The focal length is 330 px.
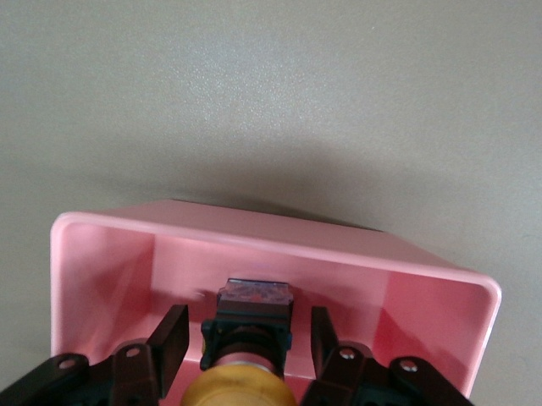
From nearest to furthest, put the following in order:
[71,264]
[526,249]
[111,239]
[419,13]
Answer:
1. [71,264]
2. [111,239]
3. [419,13]
4. [526,249]

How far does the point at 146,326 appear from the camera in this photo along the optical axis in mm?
181

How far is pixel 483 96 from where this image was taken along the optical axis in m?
0.16

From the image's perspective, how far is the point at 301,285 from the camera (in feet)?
0.59

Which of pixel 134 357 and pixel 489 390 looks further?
pixel 489 390

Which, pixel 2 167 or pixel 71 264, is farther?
pixel 2 167

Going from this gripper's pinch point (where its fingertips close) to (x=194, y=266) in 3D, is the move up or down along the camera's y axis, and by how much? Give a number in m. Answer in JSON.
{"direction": "up", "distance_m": 0.026}

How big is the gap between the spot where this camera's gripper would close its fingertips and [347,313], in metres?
0.06

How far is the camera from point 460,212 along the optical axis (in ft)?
0.56

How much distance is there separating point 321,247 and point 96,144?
13.1 cm

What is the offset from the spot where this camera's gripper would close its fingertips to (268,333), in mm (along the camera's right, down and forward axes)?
(9, -7, -31)

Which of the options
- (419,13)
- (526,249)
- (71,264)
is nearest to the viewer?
(71,264)

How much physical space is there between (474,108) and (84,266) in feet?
0.61

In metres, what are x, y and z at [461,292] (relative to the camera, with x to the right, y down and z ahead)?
(0.069, 0.032, 0.119)

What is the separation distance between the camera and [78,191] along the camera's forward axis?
174 mm

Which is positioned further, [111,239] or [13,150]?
[13,150]

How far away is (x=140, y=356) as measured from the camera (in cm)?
11.2

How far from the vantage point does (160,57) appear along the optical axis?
160 millimetres

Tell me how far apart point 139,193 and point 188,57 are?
0.243 feet

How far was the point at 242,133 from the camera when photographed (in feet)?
0.55

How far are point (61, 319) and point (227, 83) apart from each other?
4.79 inches

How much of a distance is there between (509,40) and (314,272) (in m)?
0.15

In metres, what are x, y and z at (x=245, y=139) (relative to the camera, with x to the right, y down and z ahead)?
(-0.014, -0.033, 0.167)

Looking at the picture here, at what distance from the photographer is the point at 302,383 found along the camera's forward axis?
189 mm

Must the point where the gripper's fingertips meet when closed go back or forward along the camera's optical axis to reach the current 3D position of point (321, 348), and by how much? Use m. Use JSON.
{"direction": "back", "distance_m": 0.043}

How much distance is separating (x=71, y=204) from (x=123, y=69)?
76mm

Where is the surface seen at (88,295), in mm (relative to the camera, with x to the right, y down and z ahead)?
(-68, 34, 120)
